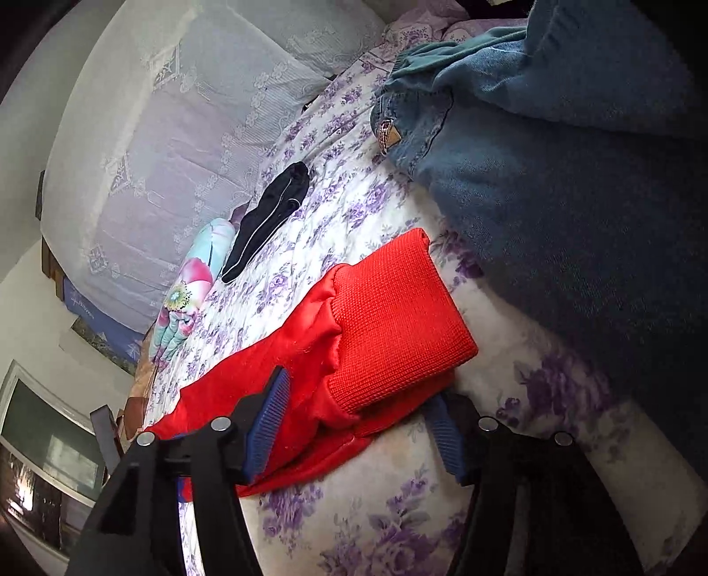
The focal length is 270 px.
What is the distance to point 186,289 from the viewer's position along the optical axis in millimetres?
633

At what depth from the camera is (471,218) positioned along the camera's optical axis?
0.363ft

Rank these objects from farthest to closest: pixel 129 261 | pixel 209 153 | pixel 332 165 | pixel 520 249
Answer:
pixel 129 261 > pixel 209 153 > pixel 332 165 > pixel 520 249

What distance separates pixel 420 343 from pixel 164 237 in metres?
1.143

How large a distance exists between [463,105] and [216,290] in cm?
69.7

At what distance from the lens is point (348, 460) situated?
0.375ft

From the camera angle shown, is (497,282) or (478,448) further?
(497,282)

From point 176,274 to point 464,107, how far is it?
1.223 m

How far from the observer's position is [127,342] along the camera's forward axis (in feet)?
4.193

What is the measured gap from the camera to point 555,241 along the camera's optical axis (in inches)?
2.76

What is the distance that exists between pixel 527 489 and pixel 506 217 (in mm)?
98

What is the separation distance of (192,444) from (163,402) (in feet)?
2.364

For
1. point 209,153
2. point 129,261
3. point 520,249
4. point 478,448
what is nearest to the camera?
point 478,448

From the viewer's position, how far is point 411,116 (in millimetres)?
215

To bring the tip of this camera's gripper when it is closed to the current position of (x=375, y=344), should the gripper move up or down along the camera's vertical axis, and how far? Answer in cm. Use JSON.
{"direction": "up", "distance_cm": 2.0}

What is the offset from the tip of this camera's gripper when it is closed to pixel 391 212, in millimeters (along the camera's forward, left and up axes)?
(83, -27, 108)

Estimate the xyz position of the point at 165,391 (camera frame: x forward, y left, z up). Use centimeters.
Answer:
(58.9, 53.0, -24.9)

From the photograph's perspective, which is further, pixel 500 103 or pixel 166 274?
pixel 166 274

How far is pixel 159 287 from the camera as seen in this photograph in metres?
1.021

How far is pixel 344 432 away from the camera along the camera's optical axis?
11.3 centimetres

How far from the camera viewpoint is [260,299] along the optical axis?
13.03 inches

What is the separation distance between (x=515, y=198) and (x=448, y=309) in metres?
0.052

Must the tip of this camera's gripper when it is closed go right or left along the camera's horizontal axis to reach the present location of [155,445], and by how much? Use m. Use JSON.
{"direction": "left", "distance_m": 0.063}

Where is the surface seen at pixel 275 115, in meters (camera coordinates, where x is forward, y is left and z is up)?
(0.616, 0.230, 0.526)

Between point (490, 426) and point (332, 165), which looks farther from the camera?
point (332, 165)

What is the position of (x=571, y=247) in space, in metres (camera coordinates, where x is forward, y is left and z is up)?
(0.064, -0.067, 0.017)

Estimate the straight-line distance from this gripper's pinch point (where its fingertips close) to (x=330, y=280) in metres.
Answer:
0.051
